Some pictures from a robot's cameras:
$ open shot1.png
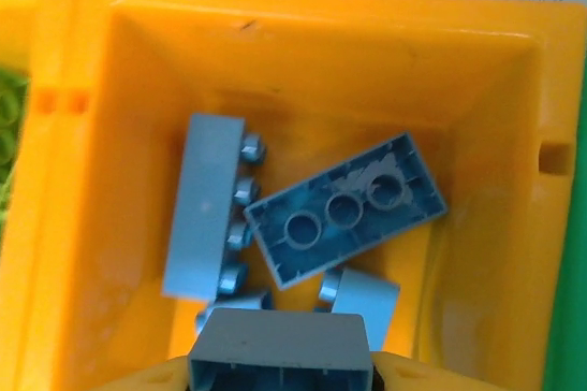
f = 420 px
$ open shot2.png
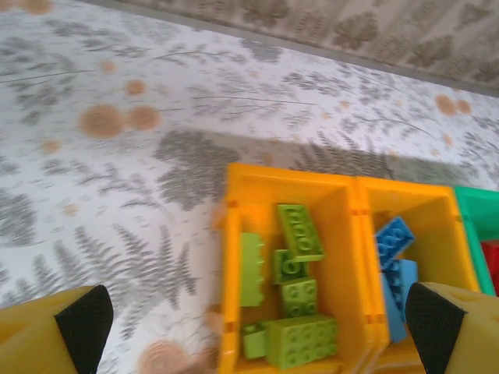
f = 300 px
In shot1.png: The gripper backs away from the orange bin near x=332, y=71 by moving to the left.
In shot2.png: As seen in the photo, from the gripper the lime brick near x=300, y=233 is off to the right.
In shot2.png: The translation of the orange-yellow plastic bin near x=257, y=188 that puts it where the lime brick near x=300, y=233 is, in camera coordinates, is 44 millimetres to the right, 45 millimetres down and 28 millimetres forward.
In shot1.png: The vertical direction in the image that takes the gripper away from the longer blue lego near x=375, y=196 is down.
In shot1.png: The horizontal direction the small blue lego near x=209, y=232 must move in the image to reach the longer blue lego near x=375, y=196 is right.
